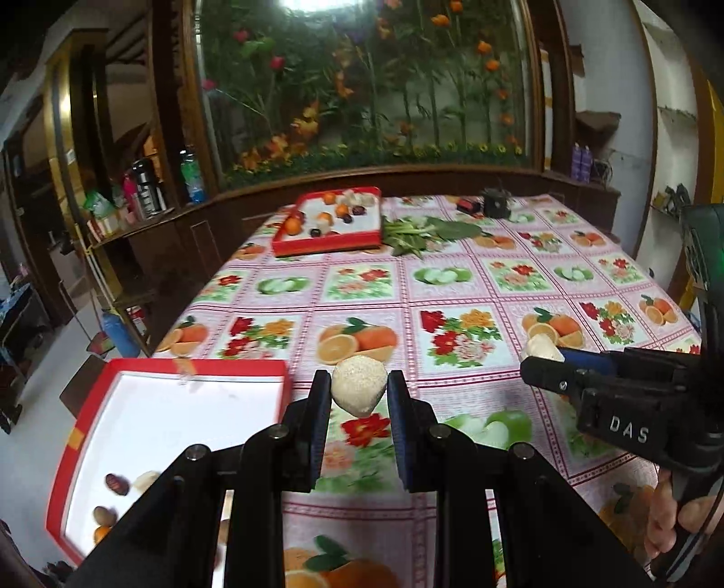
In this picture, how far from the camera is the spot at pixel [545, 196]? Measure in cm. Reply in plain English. 63.2 cm or so.
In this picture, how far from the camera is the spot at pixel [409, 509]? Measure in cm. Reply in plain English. 15.6 cm or so.
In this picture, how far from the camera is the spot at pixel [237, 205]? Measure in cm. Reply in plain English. 127.1 cm or so.
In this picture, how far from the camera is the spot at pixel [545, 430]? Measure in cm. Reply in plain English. 18.3 cm or so.
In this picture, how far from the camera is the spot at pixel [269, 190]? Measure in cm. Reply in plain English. 123.1 cm or so.
